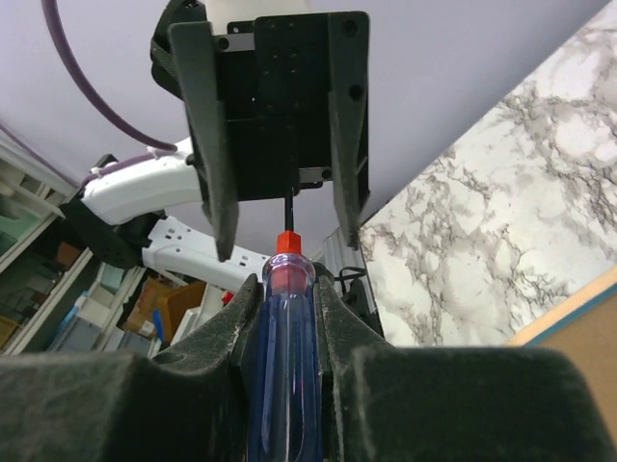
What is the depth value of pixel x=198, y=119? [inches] Its depth is about 7.2 in.
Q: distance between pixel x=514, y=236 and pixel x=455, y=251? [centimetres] My estimate is 8.3 cm.
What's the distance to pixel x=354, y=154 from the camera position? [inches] Approximately 7.0 in.
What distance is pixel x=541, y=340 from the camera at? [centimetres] It's roughly 35.3 cm from the lens.
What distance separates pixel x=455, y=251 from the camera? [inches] I'd estimate 20.5 in.
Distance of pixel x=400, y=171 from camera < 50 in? yes
